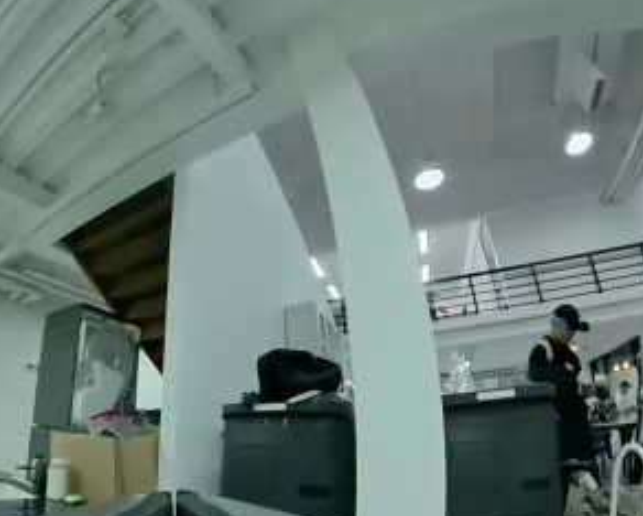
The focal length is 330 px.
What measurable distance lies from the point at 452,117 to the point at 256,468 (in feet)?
17.852

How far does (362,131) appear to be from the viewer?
46.97 inches

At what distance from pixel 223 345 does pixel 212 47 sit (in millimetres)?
1427

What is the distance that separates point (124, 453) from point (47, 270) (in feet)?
8.194

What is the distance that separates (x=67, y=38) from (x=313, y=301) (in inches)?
91.59

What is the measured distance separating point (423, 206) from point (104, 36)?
615.9 cm

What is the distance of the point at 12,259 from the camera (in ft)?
6.975

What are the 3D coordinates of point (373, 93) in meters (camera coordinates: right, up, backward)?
(0.808, 2.242, -4.783)

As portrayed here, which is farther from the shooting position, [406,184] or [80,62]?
[406,184]

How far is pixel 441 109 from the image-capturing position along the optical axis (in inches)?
197.31

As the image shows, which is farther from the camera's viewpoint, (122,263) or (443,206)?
(443,206)

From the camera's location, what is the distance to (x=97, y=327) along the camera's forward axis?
175.8 cm

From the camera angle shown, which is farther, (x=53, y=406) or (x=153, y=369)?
(x=153, y=369)

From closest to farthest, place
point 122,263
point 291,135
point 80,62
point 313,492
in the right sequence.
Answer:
1. point 313,492
2. point 80,62
3. point 122,263
4. point 291,135

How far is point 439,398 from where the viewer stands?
0.788 m

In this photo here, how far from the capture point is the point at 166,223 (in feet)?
7.441

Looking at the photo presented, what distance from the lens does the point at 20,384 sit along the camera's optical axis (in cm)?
226.4

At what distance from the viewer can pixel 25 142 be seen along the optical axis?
4.986 feet

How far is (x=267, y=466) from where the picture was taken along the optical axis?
3.538ft

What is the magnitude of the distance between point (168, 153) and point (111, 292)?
155.5cm

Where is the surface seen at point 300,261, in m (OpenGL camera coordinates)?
(-0.210, -0.031, -3.584)

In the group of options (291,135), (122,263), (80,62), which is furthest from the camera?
(291,135)

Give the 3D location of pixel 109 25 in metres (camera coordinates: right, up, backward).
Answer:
(-0.840, 1.136, -1.210)
